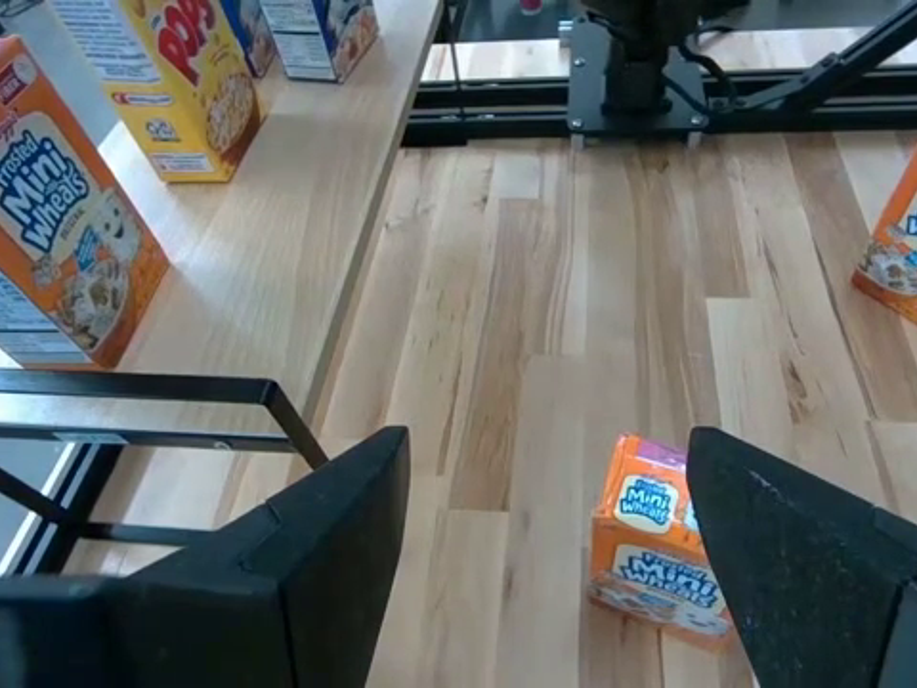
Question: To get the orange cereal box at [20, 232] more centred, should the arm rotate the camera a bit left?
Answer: yes

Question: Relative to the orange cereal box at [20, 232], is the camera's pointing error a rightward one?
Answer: yes

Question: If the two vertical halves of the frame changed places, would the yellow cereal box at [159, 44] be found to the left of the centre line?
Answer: no

